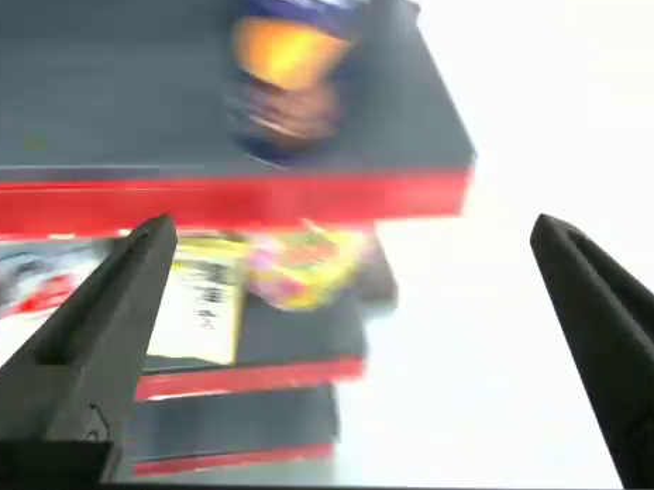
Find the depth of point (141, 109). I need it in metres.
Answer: Somewhere near 0.314 metres.
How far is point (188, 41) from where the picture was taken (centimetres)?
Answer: It's about 36.7 centimetres away.
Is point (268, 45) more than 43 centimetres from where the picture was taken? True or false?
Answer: false
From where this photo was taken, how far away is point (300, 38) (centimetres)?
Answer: Close to 21.6 centimetres.
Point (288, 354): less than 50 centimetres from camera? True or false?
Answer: false
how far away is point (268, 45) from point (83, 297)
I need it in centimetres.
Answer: Estimated: 16.8 centimetres.
